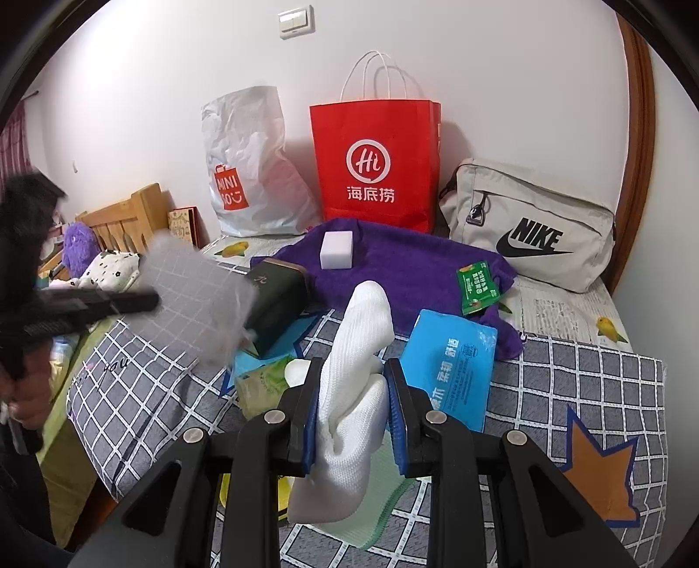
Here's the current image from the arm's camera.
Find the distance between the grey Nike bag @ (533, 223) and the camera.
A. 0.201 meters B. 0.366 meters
B

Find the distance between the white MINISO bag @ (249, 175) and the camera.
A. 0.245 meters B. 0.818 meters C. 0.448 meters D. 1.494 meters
C

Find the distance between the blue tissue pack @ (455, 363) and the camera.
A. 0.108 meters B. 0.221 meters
B

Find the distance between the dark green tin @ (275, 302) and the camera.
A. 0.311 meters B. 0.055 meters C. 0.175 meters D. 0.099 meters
A

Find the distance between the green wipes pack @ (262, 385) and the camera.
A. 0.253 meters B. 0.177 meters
A

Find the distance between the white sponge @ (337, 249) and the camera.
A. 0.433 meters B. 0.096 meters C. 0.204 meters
A

